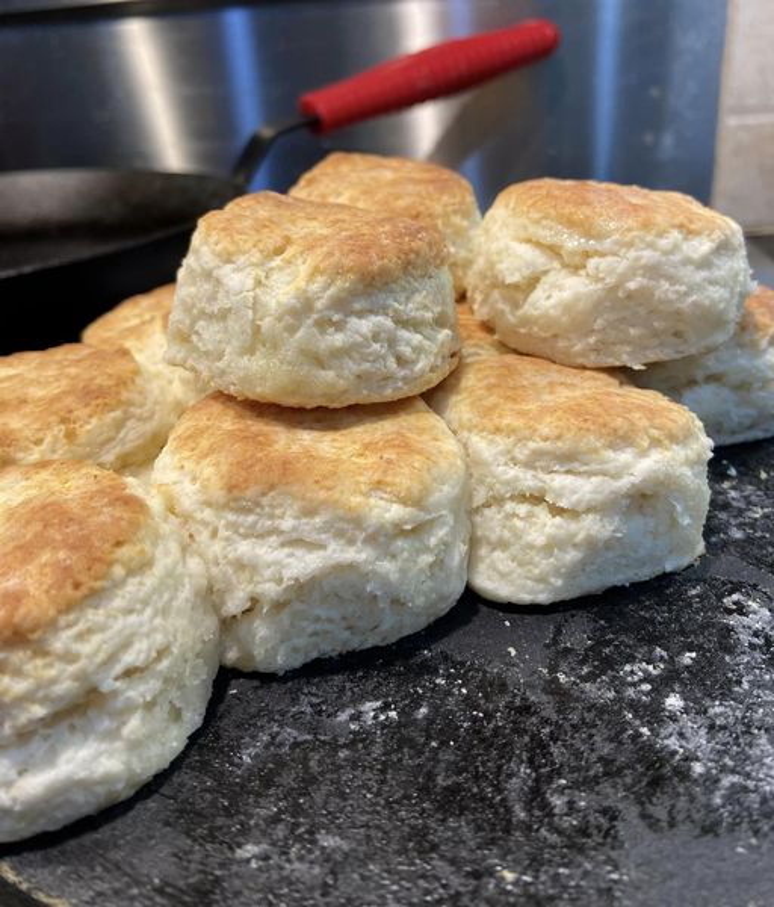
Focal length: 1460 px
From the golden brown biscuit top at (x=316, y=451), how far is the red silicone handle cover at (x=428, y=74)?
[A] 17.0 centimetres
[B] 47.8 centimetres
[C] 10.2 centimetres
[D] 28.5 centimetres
[D] 28.5 centimetres
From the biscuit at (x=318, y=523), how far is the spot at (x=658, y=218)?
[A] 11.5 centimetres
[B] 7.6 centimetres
[A] 11.5 centimetres
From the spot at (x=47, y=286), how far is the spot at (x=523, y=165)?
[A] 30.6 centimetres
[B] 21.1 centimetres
[A] 30.6 centimetres
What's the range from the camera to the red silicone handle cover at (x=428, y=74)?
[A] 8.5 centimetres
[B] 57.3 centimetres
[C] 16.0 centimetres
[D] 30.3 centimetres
[B] 57.3 centimetres
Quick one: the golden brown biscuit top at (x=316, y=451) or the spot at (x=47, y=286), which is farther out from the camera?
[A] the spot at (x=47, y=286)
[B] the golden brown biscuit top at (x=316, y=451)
[A] the spot at (x=47, y=286)
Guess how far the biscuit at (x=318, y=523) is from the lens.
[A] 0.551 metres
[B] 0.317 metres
[B] 0.317 metres
